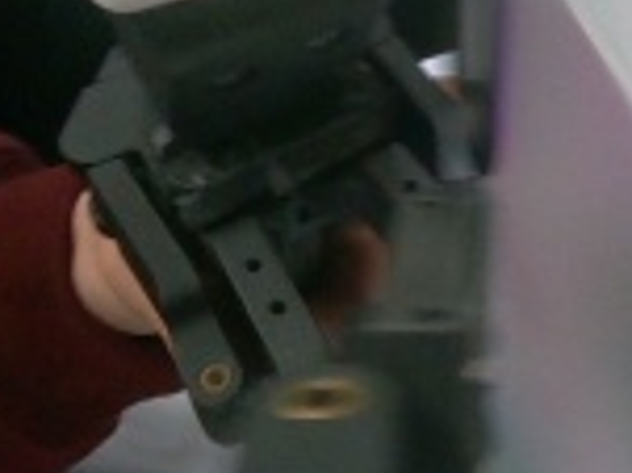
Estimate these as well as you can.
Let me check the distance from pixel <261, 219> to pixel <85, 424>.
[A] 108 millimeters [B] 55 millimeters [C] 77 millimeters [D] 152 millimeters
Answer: A
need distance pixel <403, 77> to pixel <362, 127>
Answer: 15 millimeters
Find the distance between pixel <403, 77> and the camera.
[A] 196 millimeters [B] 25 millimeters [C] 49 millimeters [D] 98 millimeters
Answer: A
